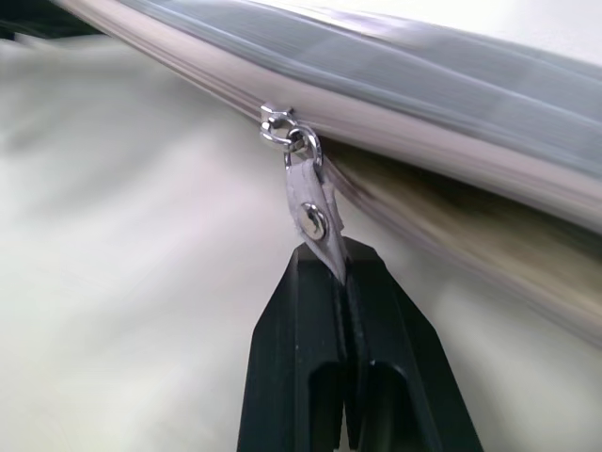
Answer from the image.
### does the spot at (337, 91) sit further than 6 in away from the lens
No.

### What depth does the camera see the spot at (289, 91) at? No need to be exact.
From the lens, the spot at (289, 91) is about 3 in away.

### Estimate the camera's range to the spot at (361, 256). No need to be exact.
The camera depth at the spot at (361, 256) is 3 in.

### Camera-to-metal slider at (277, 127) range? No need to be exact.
The camera sees the metal slider at (277, 127) at a depth of 3 in.

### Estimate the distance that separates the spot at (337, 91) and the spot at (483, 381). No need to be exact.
A string stretched from the spot at (337, 91) to the spot at (483, 381) would measure 3 in.

